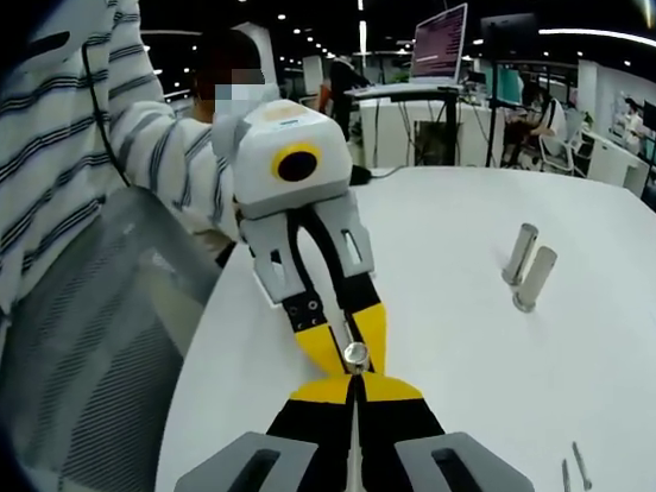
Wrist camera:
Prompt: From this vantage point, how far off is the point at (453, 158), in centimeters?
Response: 73.1 centimeters

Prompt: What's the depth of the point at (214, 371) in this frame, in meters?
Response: 0.188 meters

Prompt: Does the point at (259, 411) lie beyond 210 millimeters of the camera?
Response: no

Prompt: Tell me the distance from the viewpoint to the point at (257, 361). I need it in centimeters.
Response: 19.3 centimeters

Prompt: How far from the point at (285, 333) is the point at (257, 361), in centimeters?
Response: 3.7 centimeters

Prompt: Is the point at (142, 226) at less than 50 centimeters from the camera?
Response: yes

